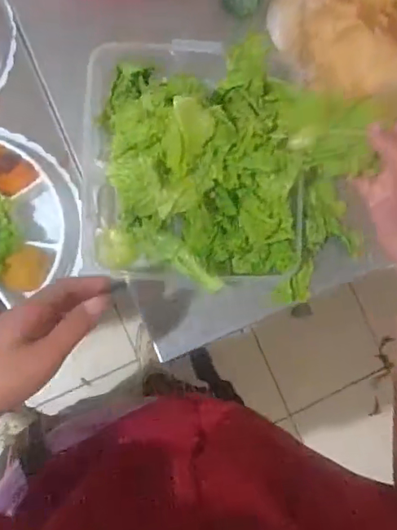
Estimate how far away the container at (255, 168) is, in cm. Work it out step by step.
Opposite edges: (105, 164), (376, 164)
Real size ≈ 26.0 cm
Size in pixels = 376 - 105 = 271 px
Focal length ≈ 510 px
Depth = focal length · real size / size in pixels = 510 · 26.0 / 271 = 48.9 cm
